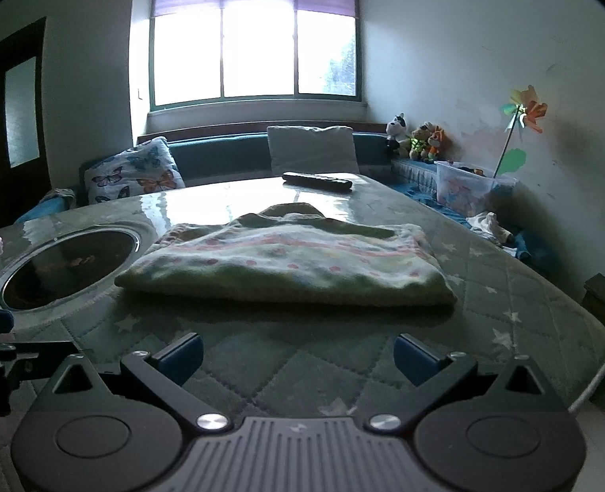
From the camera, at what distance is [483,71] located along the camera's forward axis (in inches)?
49.04

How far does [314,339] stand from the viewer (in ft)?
0.664

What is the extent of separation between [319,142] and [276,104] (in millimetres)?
928

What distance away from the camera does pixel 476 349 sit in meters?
0.182

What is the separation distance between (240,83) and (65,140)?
1.637 metres

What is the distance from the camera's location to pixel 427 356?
95 millimetres

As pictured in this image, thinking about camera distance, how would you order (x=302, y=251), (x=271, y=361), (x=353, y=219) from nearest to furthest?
(x=271, y=361) < (x=302, y=251) < (x=353, y=219)

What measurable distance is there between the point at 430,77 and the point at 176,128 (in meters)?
2.110

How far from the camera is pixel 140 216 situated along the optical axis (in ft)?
1.557

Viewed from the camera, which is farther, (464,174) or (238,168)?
(238,168)

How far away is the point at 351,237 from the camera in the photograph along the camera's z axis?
0.325 meters

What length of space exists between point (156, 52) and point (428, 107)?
2.416 m

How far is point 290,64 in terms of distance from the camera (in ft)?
8.122

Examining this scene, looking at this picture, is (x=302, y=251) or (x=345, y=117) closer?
(x=302, y=251)

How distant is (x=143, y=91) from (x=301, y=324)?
2635mm

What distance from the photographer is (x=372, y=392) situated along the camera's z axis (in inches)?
6.19

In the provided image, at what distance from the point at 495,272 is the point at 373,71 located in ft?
9.033

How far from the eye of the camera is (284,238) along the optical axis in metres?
0.294

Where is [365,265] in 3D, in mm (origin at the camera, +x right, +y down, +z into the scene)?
(56, 17, 259)

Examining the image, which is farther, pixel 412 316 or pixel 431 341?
pixel 412 316

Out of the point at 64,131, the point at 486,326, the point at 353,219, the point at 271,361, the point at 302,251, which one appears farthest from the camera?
the point at 64,131

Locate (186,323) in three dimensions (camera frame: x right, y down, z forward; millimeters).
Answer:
(-93, 60, 216)

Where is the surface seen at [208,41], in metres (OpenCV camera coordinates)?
(-0.868, -1.943, 2.181)
